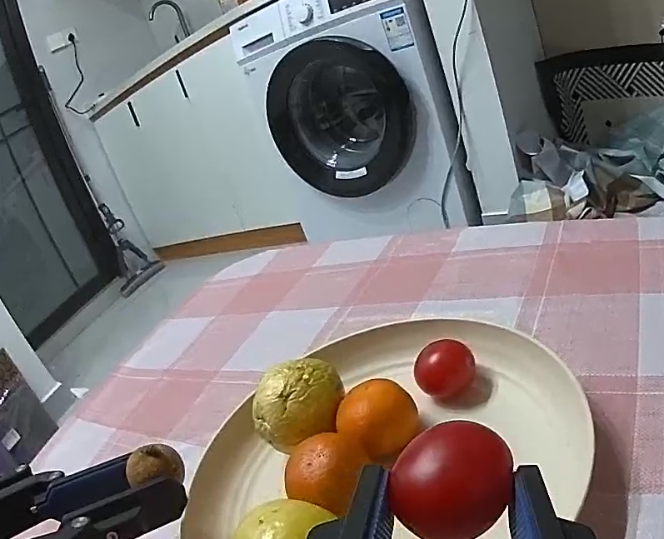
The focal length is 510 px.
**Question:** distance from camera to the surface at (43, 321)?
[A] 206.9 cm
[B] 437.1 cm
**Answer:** [A] 206.9 cm

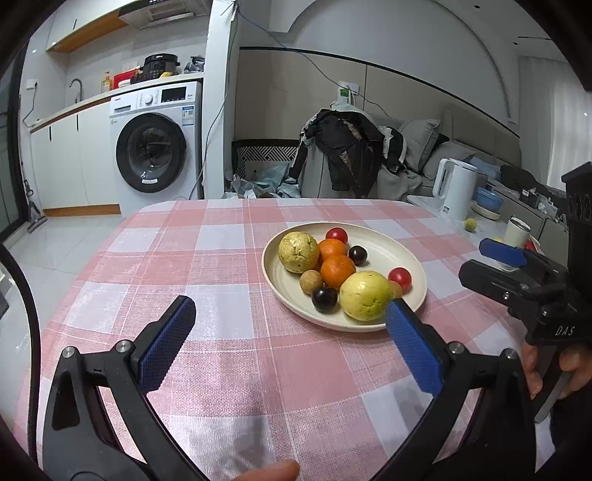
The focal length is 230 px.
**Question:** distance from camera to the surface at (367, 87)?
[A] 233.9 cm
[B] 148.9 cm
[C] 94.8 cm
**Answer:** [B] 148.9 cm

